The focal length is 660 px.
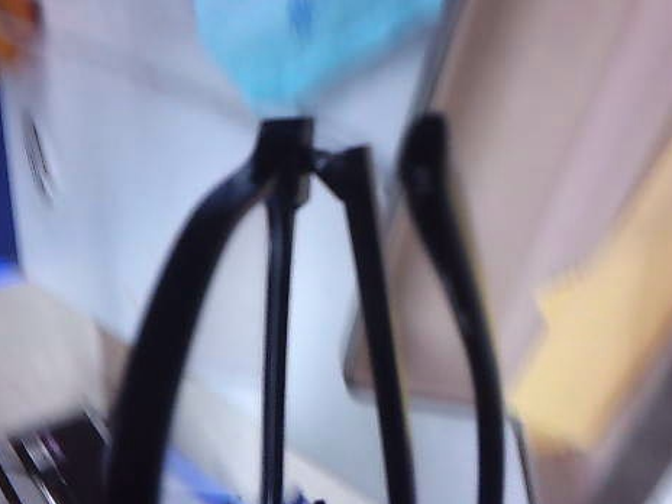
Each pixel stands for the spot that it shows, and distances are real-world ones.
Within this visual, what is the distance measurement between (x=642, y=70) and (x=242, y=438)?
11.45 inches

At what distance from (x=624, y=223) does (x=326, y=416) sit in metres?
0.181

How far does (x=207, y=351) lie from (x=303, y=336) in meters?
0.089

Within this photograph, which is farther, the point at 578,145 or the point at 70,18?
the point at 70,18

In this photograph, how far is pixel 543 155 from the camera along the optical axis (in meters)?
0.212

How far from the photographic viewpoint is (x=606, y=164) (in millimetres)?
202

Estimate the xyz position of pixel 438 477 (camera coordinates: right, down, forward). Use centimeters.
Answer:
(4.3, 9.6, 28.1)

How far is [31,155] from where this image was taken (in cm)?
50.6

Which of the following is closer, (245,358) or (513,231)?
(513,231)

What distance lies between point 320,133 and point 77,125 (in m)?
0.231

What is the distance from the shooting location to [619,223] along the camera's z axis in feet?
0.656

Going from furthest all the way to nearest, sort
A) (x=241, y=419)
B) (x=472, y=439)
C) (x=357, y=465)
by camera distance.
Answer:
1. (x=241, y=419)
2. (x=357, y=465)
3. (x=472, y=439)

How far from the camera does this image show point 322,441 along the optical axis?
0.332 m

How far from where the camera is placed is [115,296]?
1.512 ft

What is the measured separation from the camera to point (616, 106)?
0.199m

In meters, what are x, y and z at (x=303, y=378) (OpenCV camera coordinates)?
(-0.017, 0.064, 0.334)

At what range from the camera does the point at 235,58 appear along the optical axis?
0.267 m
